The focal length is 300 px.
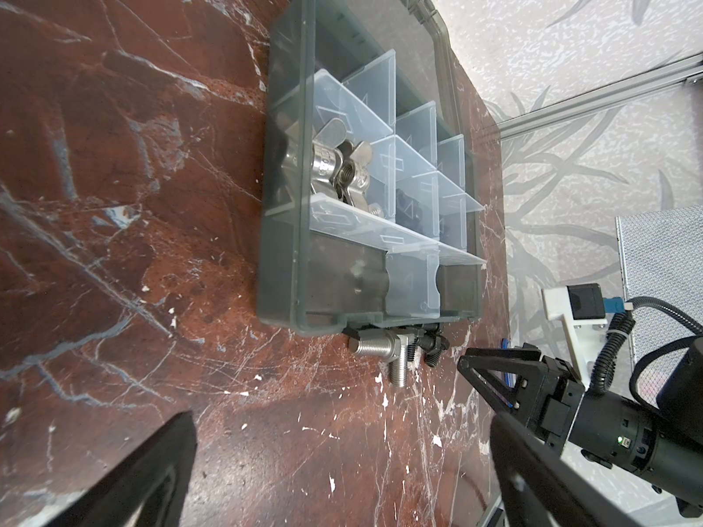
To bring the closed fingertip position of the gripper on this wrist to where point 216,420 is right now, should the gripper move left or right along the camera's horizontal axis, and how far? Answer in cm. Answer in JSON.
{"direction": "left", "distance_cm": 7.1}

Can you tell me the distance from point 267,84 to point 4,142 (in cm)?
13.8

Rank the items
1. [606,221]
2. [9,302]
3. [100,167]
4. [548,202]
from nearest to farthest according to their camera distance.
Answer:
1. [9,302]
2. [100,167]
3. [606,221]
4. [548,202]

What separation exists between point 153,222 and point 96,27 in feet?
0.276

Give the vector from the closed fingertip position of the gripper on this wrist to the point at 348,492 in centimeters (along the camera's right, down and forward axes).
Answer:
(0.0, 12.1, 14.4)

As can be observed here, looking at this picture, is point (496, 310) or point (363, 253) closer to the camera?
point (363, 253)

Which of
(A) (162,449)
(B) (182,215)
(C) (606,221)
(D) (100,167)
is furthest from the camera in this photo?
(C) (606,221)

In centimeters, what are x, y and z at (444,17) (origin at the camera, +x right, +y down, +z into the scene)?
(15.1, -37.4, 48.3)

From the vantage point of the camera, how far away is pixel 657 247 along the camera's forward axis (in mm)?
562

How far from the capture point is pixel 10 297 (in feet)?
0.348

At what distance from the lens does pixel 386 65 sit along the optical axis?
0.222 metres

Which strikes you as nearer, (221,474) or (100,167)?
(100,167)

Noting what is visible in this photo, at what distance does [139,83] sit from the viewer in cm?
14.2

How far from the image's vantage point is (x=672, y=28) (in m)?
0.514

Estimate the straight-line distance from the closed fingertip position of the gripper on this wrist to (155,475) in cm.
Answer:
5.1

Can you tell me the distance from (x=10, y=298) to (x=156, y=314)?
0.159ft

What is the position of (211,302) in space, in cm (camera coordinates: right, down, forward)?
(-7.8, 2.0, 16.3)

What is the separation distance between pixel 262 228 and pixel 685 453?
0.364 metres

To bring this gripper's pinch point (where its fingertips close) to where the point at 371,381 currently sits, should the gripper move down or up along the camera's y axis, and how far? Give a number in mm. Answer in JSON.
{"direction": "down", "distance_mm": 50}

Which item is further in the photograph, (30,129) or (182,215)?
(182,215)

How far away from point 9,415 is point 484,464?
1.886ft

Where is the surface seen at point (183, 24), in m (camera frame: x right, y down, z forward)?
(-0.093, -0.123, 0.160)

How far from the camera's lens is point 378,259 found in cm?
28.6

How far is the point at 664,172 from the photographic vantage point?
1.945ft

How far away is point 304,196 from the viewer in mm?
156

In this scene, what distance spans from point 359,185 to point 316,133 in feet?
0.139

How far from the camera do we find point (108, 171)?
0.429 feet
